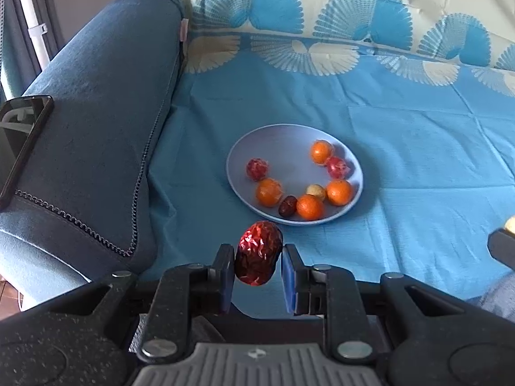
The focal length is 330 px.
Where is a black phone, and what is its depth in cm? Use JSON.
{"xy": [3, 153], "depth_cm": 26.2}
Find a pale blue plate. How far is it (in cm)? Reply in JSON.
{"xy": [291, 144], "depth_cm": 53.2}
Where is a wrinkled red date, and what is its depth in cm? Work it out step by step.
Position in the image: (259, 252)
Opposite edges: (247, 283), (269, 222)
Size in pixels = √((269 − 247)² + (283 − 222)²) = 65 px
Physical size ≈ 3.0 cm
Distance = focal length × physical size / size in pixels = 330 × 3.0 / 65 = 15.2 cm
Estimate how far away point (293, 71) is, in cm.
71.6
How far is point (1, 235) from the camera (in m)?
0.227
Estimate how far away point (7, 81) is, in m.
0.681
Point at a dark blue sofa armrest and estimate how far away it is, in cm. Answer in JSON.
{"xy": [99, 124], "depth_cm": 35.6}
